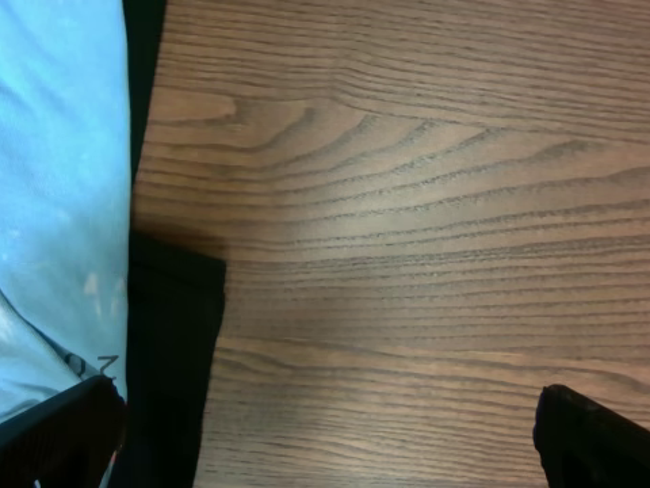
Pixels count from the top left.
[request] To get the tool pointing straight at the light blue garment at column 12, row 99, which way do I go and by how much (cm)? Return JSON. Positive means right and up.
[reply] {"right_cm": -14.8, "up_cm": 4.4}
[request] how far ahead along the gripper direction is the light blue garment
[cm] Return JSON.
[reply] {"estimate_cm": 14.2}
